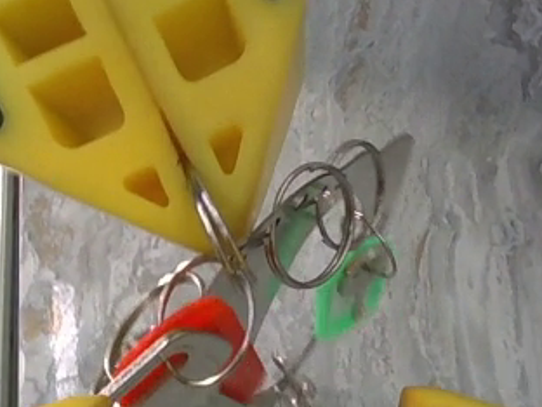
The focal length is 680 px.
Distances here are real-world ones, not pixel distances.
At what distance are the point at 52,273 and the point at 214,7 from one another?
0.24 metres

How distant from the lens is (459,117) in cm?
33.3

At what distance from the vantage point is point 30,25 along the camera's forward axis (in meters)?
0.09

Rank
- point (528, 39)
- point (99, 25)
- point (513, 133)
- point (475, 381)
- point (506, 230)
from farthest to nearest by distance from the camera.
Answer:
point (528, 39) > point (513, 133) > point (506, 230) > point (475, 381) > point (99, 25)

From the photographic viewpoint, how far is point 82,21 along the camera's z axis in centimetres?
8.9

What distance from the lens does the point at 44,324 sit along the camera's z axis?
29.8 centimetres

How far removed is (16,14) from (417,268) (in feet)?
0.78

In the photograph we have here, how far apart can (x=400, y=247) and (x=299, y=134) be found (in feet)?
0.25

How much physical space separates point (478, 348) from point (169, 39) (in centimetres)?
22.6

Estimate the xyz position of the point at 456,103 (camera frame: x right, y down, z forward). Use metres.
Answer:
(0.092, -0.050, 0.337)

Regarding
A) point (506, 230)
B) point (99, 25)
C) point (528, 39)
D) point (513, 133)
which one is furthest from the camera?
point (528, 39)

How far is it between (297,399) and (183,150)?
0.20 metres

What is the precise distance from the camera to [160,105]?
0.304 feet

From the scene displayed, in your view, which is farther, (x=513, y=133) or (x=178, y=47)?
(x=513, y=133)

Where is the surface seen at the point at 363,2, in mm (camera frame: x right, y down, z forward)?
(51, -112, 373)

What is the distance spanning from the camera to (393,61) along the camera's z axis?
0.35m

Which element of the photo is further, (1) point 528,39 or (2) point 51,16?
(1) point 528,39

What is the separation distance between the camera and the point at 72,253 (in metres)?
0.31

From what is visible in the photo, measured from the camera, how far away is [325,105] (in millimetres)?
343

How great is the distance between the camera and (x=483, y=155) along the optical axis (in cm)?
32.2

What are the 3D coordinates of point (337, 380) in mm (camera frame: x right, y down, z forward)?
(27, 71, 278)

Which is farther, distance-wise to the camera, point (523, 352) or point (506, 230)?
point (506, 230)

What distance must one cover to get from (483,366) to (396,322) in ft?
0.12
